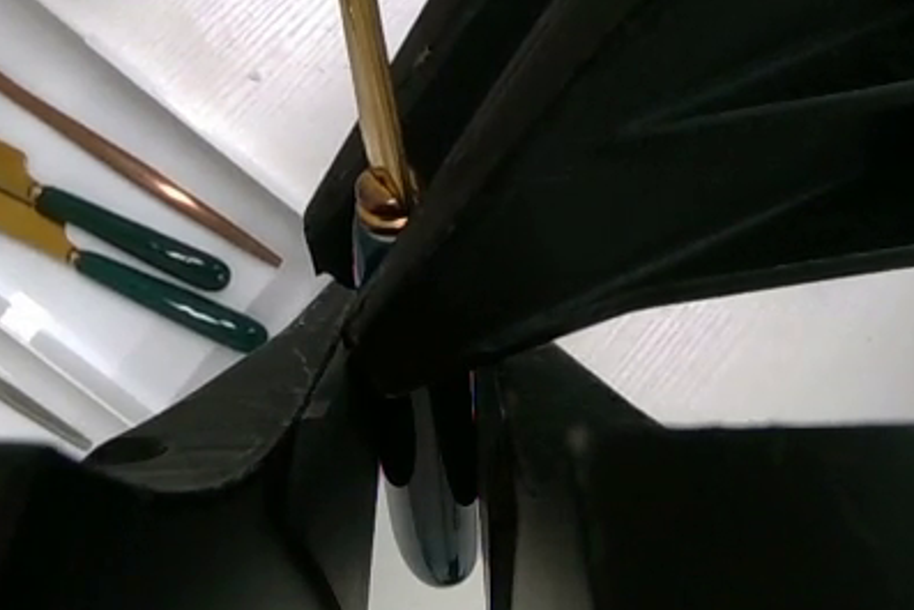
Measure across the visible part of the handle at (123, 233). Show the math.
Physical size ~ 8.2 cm
Endpoints: (37, 194), (226, 281)
Size in pixels = sqrt((226 - 37)**2 + (281 - 194)**2) = 208 px
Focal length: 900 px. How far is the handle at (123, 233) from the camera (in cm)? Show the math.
Depth = focal length * physical size / size in pixels = 900 * 8.2 / 208 = 35.5 cm
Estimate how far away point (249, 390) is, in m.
0.091
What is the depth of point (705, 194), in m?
0.099
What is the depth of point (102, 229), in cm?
36.0
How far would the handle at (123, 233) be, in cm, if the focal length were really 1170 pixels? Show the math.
Depth = focal length * physical size / size in pixels = 1170 * 8.2 / 208 = 46.1 cm
